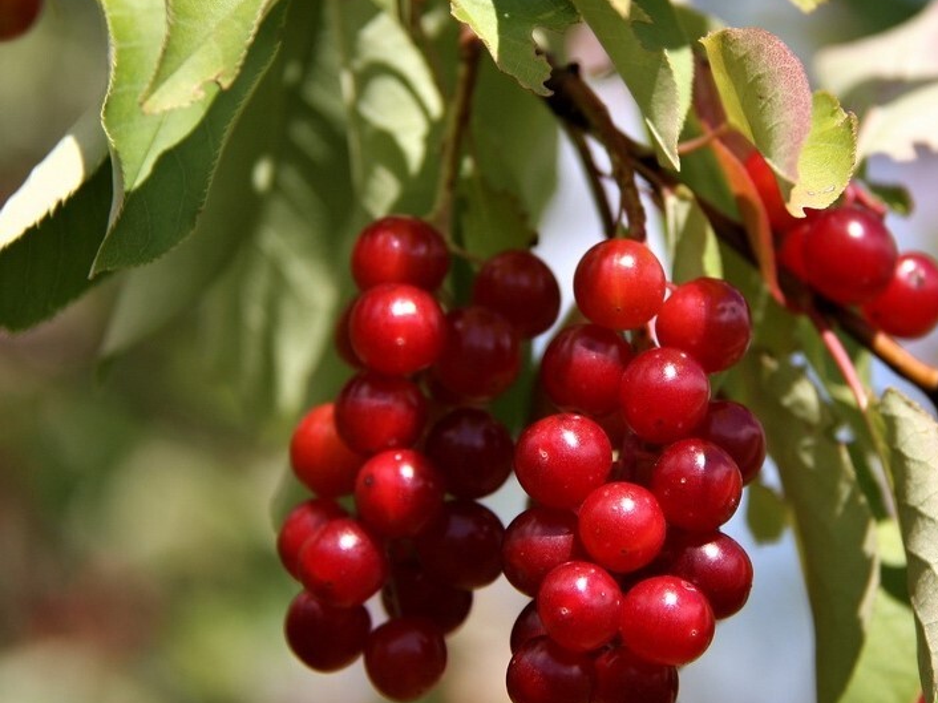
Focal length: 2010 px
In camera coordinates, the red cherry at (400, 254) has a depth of nineteen centimetres.
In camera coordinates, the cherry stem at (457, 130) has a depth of twenty-one centimetres.
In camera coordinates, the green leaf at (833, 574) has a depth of twenty-one centimetres.
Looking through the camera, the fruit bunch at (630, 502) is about eighteen centimetres away.
